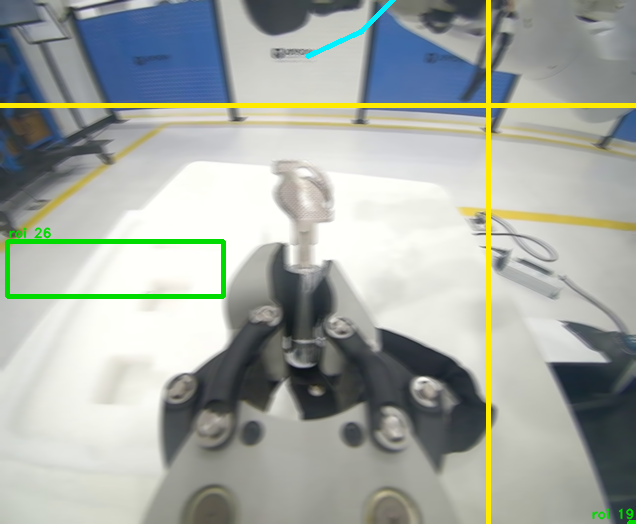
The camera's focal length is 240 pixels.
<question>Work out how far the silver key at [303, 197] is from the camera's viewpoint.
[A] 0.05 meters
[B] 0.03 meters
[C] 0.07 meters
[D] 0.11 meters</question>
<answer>D</answer>
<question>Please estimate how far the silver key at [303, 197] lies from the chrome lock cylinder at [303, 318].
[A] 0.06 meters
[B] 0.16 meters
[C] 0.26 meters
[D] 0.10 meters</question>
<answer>A</answer>
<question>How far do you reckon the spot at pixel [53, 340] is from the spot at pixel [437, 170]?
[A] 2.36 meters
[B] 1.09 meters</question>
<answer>A</answer>
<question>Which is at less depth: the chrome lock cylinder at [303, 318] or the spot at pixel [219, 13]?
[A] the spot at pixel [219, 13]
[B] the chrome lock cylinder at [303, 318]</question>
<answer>B</answer>
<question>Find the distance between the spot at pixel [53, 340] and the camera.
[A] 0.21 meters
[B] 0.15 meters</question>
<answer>A</answer>
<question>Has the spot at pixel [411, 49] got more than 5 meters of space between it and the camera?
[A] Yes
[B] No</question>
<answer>B</answer>
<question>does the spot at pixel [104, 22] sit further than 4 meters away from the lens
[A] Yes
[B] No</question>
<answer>B</answer>
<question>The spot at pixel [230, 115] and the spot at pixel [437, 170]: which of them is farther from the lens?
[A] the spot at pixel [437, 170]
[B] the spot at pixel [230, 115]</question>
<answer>B</answer>
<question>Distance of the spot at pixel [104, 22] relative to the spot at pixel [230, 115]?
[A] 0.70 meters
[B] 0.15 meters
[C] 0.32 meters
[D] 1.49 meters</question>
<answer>D</answer>
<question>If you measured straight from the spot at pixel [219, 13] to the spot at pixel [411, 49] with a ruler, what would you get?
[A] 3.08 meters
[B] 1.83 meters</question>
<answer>B</answer>
